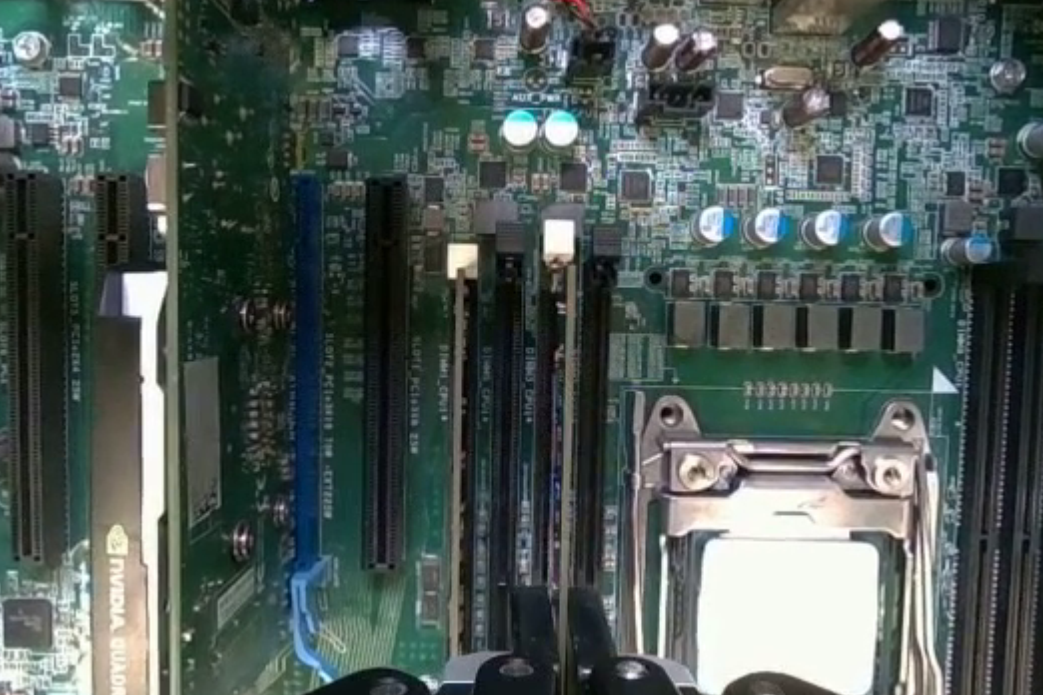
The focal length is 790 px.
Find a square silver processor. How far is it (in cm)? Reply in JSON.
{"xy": [786, 612], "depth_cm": 18.5}
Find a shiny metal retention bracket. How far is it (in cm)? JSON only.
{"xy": [782, 466], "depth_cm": 18.6}
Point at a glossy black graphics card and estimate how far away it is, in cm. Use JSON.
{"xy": [128, 542], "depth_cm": 11.8}
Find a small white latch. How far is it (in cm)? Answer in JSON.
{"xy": [560, 244], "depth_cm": 16.6}
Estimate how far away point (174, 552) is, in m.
0.118
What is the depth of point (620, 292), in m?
0.186
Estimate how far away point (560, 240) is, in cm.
16.6
